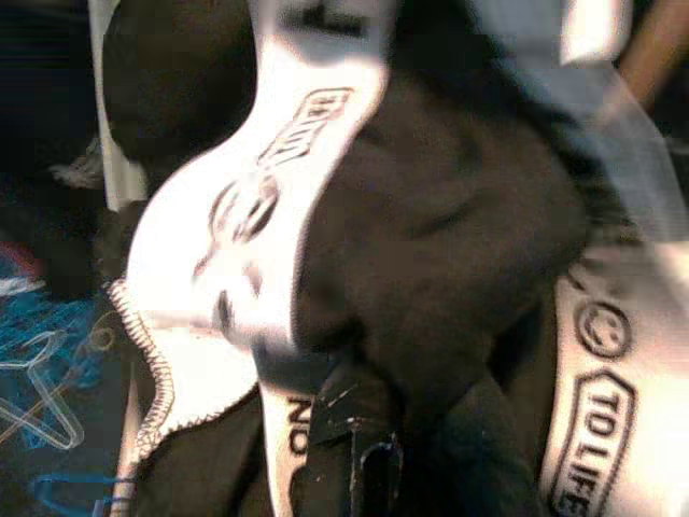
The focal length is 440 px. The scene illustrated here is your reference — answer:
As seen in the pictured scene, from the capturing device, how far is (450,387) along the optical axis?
73 mm

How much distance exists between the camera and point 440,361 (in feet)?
0.24

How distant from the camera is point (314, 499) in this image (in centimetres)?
6.5

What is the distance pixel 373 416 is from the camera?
0.07m

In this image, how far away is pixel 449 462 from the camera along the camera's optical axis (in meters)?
0.07

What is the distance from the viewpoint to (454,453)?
7.2 cm

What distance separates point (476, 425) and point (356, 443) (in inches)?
0.81

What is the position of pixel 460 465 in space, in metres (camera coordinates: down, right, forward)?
(0.034, 0.018, 0.071)

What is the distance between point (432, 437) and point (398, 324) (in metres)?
0.02

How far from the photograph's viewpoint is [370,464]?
64 millimetres

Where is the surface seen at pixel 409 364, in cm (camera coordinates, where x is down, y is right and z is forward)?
(1.8, 1.0, 7.3)

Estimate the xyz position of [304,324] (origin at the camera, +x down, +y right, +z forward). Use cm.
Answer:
(1.3, -0.9, 8.5)

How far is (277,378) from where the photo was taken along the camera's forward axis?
0.309ft

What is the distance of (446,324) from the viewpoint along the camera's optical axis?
0.07 meters

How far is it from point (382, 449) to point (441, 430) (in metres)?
0.01
